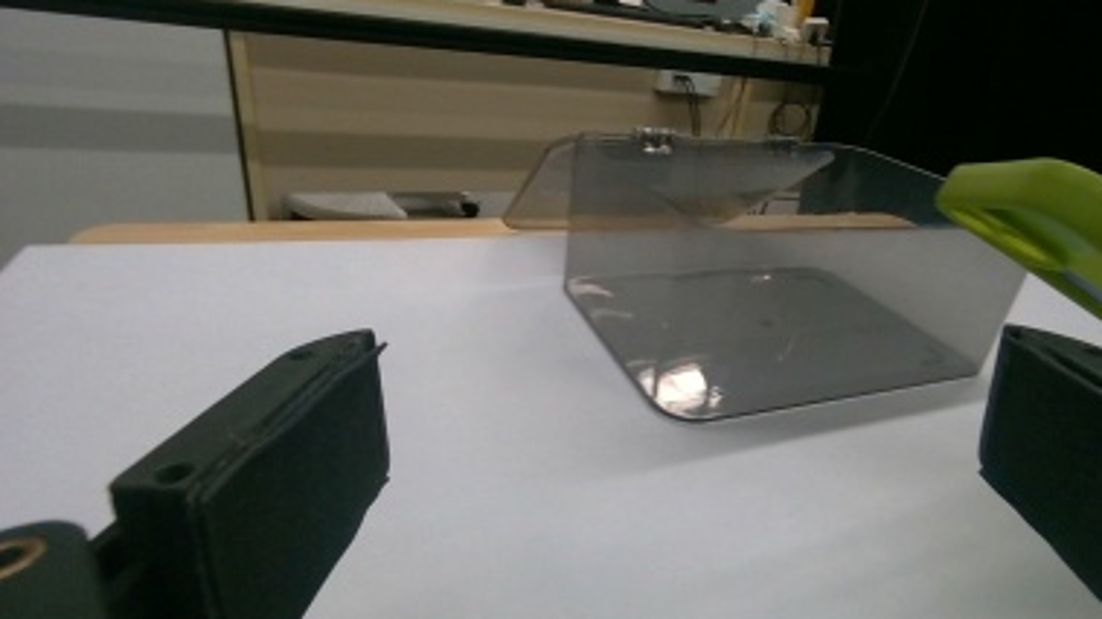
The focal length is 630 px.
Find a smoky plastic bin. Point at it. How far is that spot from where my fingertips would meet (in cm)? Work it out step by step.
Where the fingertips would meet: pixel (671, 354), depth ≈ 11.4 cm
Smoky plastic bin: pixel (754, 312), depth ≈ 27.9 cm
Ahead = object depth - fingertip depth = 27.9 - 11.4 = 16.5 cm
Right of the fingertips ≈ 5.0 cm
Down from the fingertips ≈ -0.8 cm
Total distance = √(ahead² + right² + down²) = √(16.5² + 5.0² + (-0.8)²) = 17.3 cm
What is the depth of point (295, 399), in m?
0.071
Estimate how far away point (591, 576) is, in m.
0.214
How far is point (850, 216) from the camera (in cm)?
46.6
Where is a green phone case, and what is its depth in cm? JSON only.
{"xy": [1062, 219], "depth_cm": 15.8}
